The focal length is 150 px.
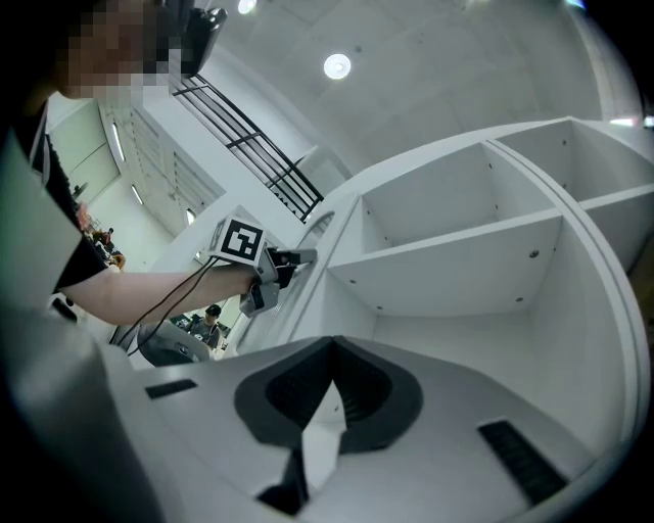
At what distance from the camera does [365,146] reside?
359.3 centimetres

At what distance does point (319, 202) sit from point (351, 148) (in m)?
2.22

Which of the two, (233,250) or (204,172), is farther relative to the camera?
(204,172)

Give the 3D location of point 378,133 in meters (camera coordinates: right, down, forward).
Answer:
(1.211, -3.230, 3.209)

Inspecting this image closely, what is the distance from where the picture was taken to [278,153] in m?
2.22

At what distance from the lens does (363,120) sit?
304.4 centimetres

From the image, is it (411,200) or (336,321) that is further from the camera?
(411,200)

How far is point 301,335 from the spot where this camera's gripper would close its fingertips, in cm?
18.6

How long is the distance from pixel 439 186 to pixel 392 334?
0.44 metres

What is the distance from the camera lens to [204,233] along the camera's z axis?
1274 mm

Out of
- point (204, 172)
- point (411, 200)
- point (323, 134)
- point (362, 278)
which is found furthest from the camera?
point (323, 134)

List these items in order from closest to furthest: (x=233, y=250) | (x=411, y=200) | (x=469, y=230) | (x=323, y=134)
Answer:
(x=469, y=230)
(x=233, y=250)
(x=411, y=200)
(x=323, y=134)

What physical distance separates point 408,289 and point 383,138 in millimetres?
4533

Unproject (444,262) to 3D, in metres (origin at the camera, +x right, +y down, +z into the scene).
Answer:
(0.164, 0.004, 0.196)

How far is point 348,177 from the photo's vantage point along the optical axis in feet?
11.61

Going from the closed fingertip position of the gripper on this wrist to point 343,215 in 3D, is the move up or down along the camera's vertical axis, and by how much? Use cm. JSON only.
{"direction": "up", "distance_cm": 18.5}

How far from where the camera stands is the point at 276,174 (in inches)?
83.29

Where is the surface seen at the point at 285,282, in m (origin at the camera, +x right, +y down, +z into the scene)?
(-0.091, 0.046, 0.300)

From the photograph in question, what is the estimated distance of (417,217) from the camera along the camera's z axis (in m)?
0.48

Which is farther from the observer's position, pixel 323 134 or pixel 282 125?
pixel 323 134

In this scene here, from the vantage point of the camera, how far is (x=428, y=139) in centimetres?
288.0

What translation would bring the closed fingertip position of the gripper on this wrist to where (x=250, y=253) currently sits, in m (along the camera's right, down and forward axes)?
(-0.115, -0.062, 0.112)

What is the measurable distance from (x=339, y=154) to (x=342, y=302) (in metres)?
3.97

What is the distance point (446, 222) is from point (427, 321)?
33.1 cm

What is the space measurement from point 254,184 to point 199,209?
1.69m

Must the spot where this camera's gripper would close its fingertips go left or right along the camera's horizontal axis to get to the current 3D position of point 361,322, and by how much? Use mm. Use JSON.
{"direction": "right", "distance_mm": 85}

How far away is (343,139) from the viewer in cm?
337.0
